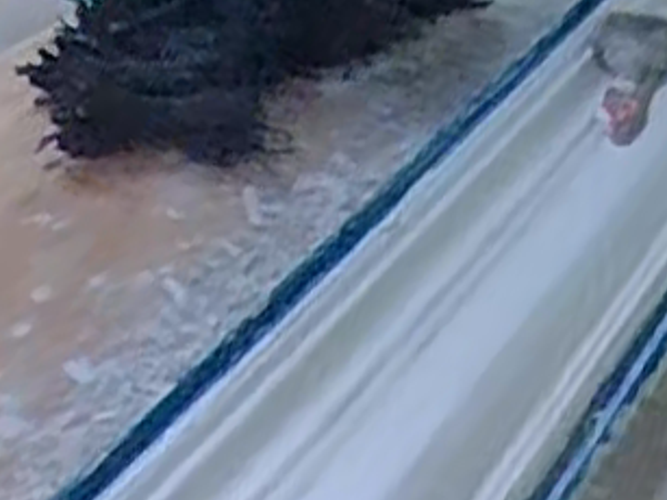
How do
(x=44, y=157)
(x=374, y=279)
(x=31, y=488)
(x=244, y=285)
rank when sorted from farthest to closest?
(x=44, y=157), (x=244, y=285), (x=374, y=279), (x=31, y=488)

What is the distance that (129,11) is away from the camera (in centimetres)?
105.4

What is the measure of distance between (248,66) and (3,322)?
1.018 ft

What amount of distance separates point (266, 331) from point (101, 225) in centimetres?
20.6

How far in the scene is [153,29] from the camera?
3.450 ft

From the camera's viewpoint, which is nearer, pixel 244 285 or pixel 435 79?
pixel 244 285

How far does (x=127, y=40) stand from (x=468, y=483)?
0.515 meters

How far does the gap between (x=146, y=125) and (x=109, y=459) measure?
402mm

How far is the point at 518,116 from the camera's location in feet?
3.122

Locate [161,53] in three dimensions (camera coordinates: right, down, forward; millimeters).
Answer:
(-131, -150, 1045)

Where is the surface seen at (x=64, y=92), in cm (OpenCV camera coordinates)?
(-20.0, -11.7, 101.3)

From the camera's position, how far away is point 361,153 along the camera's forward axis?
1.029 m

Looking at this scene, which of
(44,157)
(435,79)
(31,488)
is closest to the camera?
(31,488)

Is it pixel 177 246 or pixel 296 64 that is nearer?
pixel 177 246

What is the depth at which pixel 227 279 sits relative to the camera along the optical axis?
2.953ft

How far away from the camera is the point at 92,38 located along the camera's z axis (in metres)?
1.055

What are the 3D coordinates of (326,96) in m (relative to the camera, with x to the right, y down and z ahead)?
(-0.005, -0.118, 1.067)

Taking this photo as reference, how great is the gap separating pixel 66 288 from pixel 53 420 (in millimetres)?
120

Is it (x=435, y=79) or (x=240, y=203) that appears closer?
(x=240, y=203)

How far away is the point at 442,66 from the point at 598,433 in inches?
18.53

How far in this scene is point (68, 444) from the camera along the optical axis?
2.481 feet

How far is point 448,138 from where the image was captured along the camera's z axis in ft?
3.010

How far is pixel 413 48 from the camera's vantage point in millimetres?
1112
